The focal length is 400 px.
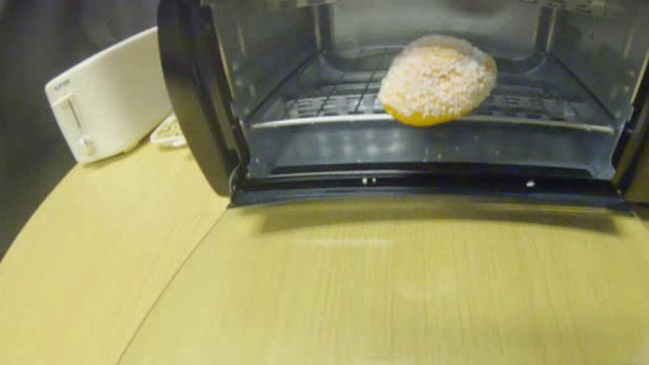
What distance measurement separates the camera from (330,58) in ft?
1.30

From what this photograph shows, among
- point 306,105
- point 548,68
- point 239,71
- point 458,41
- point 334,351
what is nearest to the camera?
point 334,351

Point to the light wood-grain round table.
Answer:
(76, 326)

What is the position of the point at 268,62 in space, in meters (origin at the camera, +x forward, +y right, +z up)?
(0.281, -0.047, 0.103)

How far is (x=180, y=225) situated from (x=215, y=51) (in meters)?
0.16

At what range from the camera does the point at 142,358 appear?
0.21 metres

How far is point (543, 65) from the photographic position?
36.3 cm

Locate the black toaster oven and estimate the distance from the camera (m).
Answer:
[565,148], 0.248 m

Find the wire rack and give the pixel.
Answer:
(319, 105)

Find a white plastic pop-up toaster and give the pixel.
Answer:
(108, 94)

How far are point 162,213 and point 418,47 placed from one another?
247mm

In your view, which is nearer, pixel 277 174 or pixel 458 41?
pixel 458 41

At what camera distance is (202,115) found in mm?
228

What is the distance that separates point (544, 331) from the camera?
0.16 meters

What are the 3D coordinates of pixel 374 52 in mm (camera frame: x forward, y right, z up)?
(395, 39, 157)

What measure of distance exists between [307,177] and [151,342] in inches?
5.99

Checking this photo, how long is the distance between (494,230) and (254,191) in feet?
0.51

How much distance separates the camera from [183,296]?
240mm

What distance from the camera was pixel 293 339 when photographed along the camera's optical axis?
0.635ft

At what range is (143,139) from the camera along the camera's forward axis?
48.8cm

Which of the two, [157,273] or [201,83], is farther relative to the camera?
[157,273]
